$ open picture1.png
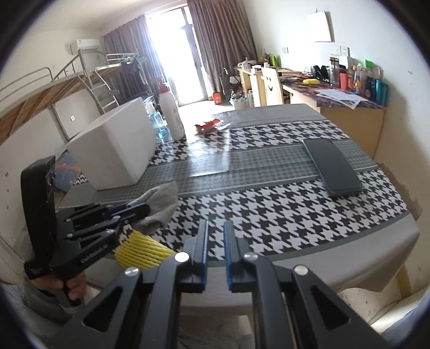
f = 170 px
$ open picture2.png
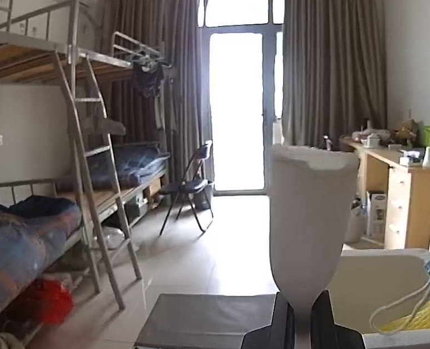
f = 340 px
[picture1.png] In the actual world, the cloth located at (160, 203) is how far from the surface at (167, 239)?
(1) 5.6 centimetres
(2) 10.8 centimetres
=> 1
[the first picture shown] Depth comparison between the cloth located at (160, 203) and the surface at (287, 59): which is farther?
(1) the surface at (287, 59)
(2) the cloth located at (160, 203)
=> 1
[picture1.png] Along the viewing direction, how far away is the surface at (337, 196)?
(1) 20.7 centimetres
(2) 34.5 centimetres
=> 1
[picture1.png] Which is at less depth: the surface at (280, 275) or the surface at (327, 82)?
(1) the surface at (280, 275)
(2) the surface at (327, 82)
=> 1
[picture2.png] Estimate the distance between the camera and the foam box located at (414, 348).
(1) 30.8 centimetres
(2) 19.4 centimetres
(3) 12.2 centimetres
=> 2
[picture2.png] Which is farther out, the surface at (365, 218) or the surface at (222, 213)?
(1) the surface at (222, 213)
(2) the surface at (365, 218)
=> 1
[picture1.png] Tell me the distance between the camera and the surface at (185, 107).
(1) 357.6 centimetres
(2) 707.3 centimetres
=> 1
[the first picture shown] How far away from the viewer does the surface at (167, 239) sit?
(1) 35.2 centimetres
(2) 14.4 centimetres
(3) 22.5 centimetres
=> 3
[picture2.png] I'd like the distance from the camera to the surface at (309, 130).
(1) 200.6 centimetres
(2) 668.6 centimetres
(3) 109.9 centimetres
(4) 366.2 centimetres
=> 4
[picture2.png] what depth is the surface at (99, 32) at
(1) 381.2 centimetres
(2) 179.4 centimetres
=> 1
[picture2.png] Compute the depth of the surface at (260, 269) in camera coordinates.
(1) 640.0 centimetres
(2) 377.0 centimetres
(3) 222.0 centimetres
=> 3
